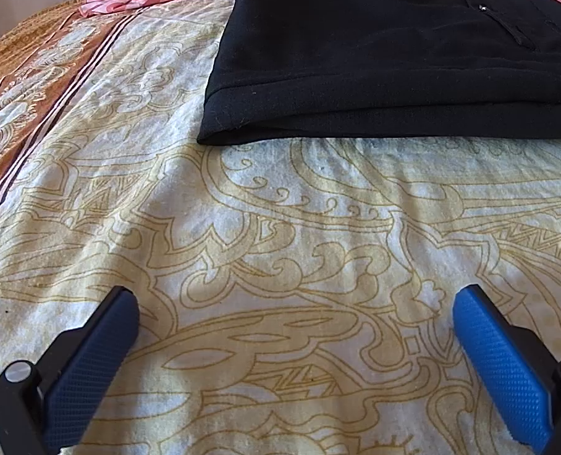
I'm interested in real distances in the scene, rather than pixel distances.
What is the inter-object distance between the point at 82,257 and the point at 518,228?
17.0 cm

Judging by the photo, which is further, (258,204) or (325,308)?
(258,204)

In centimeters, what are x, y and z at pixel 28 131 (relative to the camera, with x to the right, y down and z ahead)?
(-16.0, -5.6, 19.6)

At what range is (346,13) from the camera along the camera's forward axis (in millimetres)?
222

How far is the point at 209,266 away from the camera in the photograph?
128 mm

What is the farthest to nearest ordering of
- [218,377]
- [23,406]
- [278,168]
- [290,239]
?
[278,168] > [290,239] > [218,377] > [23,406]

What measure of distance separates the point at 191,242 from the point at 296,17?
0.546 feet

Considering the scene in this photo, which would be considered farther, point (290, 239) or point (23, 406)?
point (290, 239)

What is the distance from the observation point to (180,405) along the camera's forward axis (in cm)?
9.6

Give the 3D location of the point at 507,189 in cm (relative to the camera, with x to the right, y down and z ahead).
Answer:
(10.1, -1.5, 14.6)

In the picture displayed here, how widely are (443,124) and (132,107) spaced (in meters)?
0.169

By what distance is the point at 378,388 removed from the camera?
98 mm

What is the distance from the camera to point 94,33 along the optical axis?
11.83 inches

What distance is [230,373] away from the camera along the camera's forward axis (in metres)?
0.103

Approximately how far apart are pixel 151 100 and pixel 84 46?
0.147 m

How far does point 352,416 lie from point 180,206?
100 mm

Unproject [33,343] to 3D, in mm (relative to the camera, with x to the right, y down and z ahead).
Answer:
(-83, 41, 104)

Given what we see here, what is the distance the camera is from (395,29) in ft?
0.687

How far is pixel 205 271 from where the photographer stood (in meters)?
0.127

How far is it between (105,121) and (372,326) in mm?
175

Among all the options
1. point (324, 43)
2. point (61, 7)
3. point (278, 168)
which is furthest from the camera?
point (61, 7)

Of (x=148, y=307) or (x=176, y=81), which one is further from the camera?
(x=176, y=81)

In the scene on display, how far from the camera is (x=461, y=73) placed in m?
0.151
